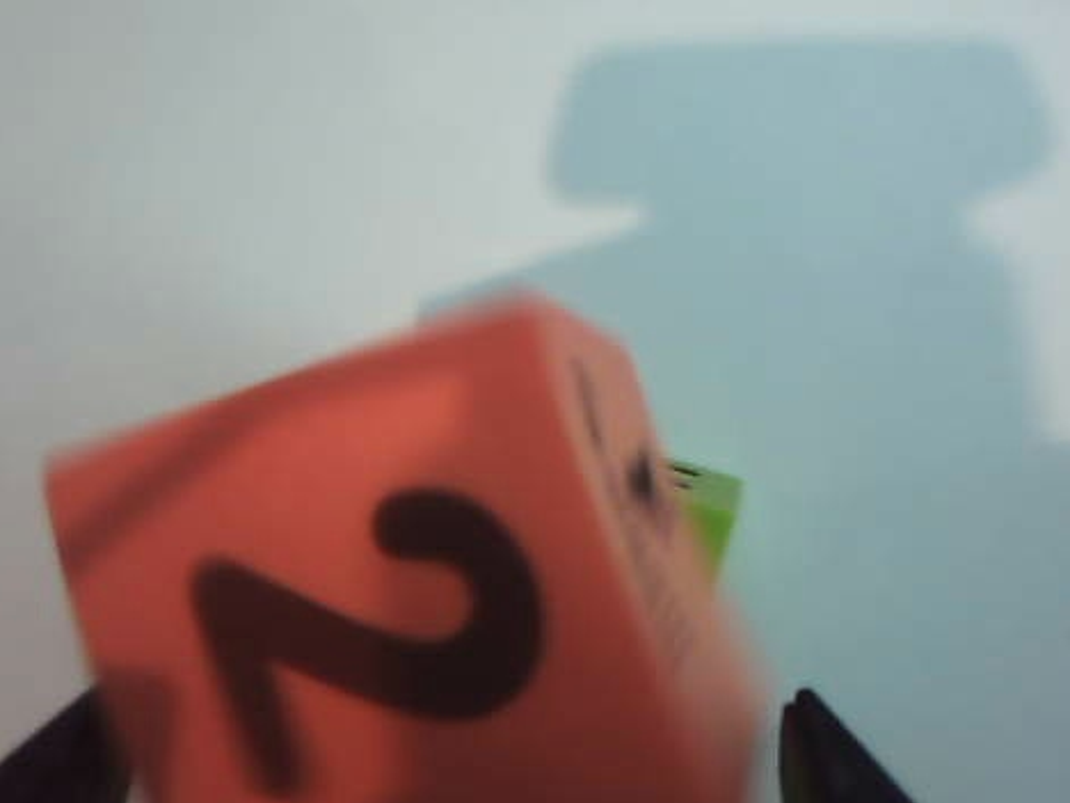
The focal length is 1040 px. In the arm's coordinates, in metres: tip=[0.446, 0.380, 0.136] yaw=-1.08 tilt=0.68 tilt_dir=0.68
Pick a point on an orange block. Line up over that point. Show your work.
Orange block: pixel (405, 625)
Going straight down, the gripper lands at: (462, 728)
Offset right in the image ≈ -0.004 m
Offset up in the image ≈ 0.010 m
Image right, in the arm's axes = (cos(yaw), sin(yaw)) = (cos(-1.08), sin(-1.08)) = (0.471, -0.882)
Image up, in the arm's axes = (-sin(yaw), cos(yaw)) = (0.882, 0.471)
Move = offset right × image right + offset up × image up = -0.004 × (0.471, -0.882) + 0.010 × (0.882, 0.471) = (0.007, 0.008) m
Target = tip + move = (0.446, 0.380) + (0.007, 0.008) = (0.453, 0.388) m
Distance to move = √(0.007² + 0.008²) = 0.011 m
Lined up to begin with (within 0.02 m)? 0.011 < 0.02, so yes
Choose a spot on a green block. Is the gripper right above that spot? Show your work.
Green block: pixel (712, 493)
Going straight down, the gripper lands at: (462, 728)
Offset right in the image ≈ 0.020 m
Offset up in the image ≈ 0.019 m
Image right, in the arm's axes = (cos(yaw), sin(yaw)) = (cos(-1.08), sin(-1.08)) = (0.471, -0.882)
Image up, in the arm's axes = (-sin(yaw), cos(yaw)) = (0.882, 0.471)
Move = offset right × image right + offset up × image up = 0.020 × (0.471, -0.882) + 0.019 × (0.882, 0.471) = (0.026, -0.009) m
Target = tip + move = (0.446, 0.380) + (0.026, -0.009) = (0.472, 0.371) m
Distance to move = √(0.026² + (-0.009)²) = 0.028 m
Lined up (within 0.02 m)? 0.028 ≥ 0.02, so no
